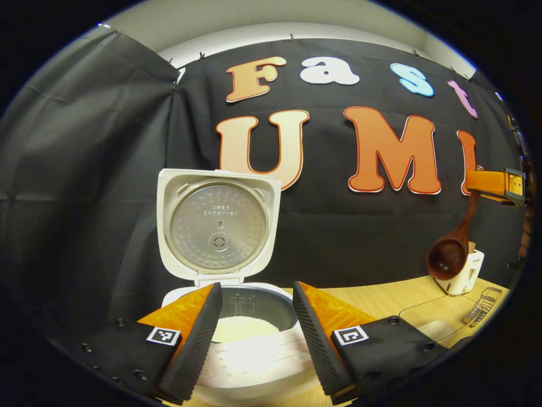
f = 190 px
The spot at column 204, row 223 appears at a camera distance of 324 mm.
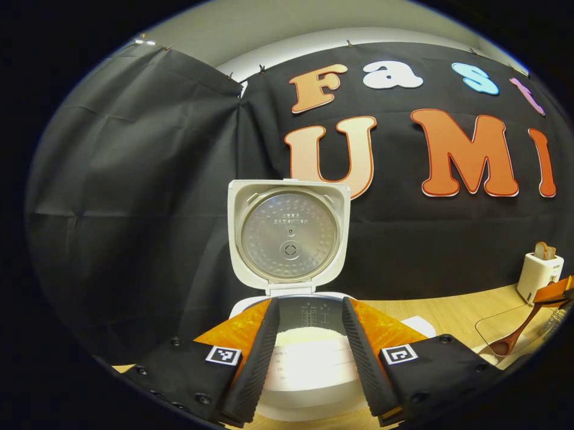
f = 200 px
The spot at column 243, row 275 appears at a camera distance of 351 mm.
